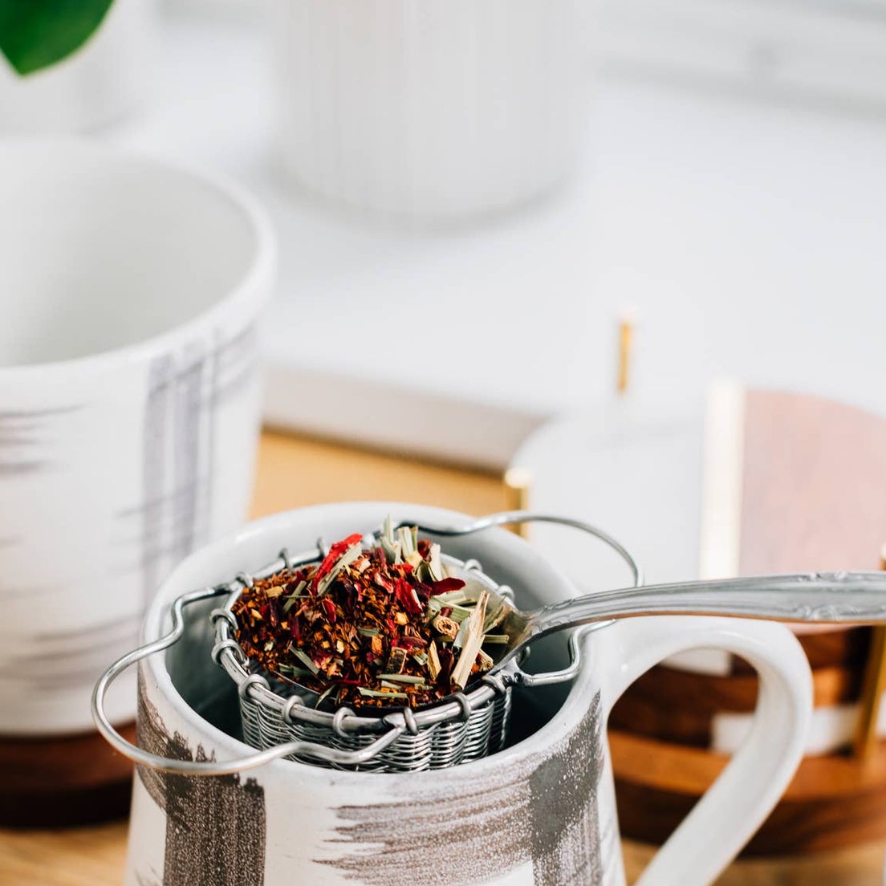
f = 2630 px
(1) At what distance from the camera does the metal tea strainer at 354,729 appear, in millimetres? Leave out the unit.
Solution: 445
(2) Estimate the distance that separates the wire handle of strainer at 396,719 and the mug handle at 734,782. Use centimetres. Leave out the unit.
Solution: 8.1
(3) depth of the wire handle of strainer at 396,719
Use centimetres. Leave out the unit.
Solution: 43.9
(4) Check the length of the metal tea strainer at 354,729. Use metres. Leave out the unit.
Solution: 0.096
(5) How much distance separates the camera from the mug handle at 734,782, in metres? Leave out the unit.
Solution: 0.488
